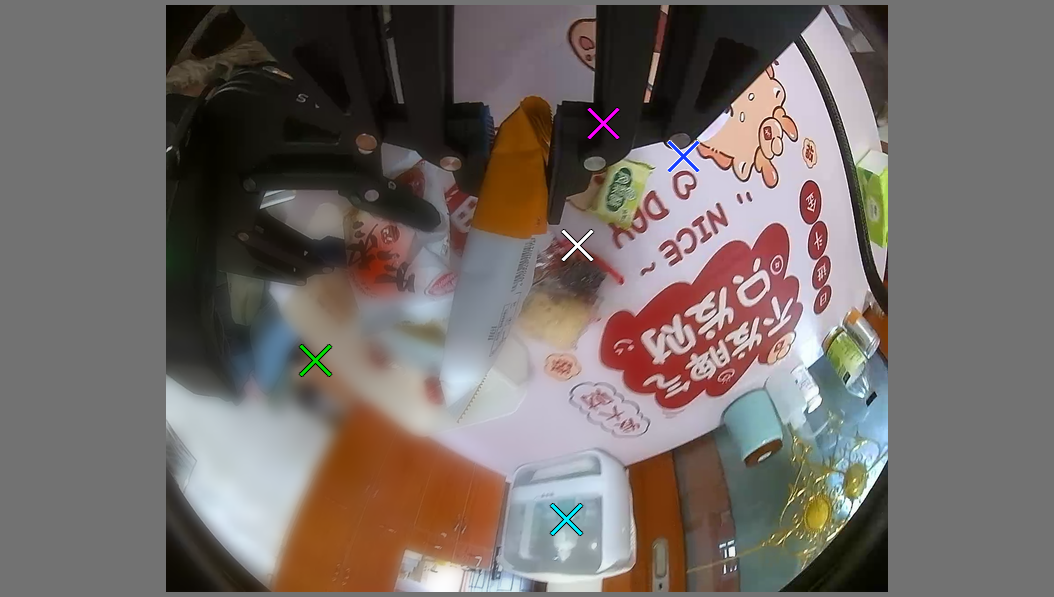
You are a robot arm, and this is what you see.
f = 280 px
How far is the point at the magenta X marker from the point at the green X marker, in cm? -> It's about 179.0 centimetres.
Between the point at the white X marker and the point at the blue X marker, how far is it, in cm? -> They're about 14.9 centimetres apart.
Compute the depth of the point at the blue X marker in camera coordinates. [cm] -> Close to 22.5 centimetres.
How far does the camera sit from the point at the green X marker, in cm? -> About 122.8 centimetres from the camera.
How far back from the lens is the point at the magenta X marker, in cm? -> Estimated at 6.1 centimetres.
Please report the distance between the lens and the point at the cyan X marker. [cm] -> Approximately 41.5 centimetres.
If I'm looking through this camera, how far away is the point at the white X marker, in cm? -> I'd say 29.0 centimetres.
